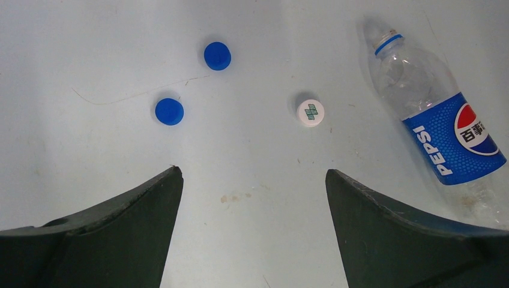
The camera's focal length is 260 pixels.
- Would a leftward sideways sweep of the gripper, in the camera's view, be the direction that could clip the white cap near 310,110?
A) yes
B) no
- B
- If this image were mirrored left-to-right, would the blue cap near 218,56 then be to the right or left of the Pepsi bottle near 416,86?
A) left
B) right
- B
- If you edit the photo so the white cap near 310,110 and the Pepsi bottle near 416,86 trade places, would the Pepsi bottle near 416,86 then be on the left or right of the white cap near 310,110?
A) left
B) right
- A
